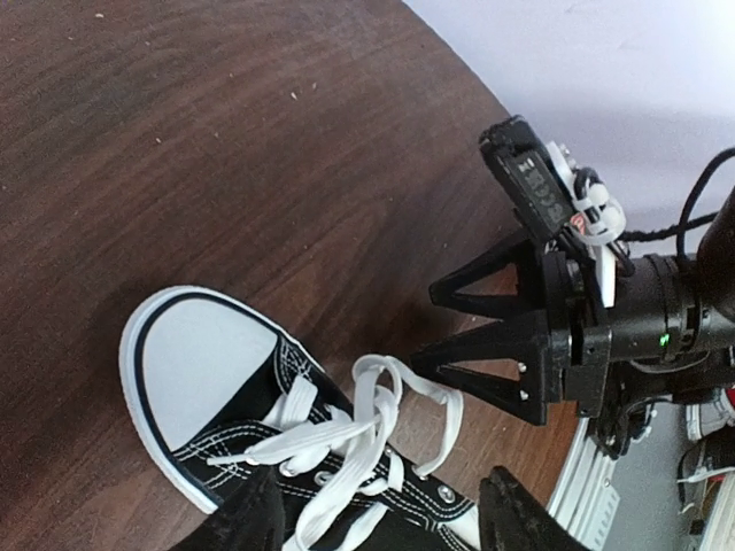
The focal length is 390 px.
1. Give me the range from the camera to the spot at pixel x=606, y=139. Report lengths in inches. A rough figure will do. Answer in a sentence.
The camera sees the spot at pixel x=606, y=139 at a depth of 16 inches.
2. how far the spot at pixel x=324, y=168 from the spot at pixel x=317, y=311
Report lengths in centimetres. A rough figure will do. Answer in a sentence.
distance from the spot at pixel x=324, y=168 to the spot at pixel x=317, y=311 is roughly 10 centimetres
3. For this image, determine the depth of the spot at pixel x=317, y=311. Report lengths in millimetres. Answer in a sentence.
From the lens, the spot at pixel x=317, y=311 is about 224 millimetres away.
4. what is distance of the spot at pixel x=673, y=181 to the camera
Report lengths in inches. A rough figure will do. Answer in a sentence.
The depth of the spot at pixel x=673, y=181 is 16 inches.
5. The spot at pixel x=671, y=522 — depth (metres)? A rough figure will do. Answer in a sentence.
Measured from the camera, the spot at pixel x=671, y=522 is 0.41 metres away.
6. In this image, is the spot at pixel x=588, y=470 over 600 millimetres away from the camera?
no
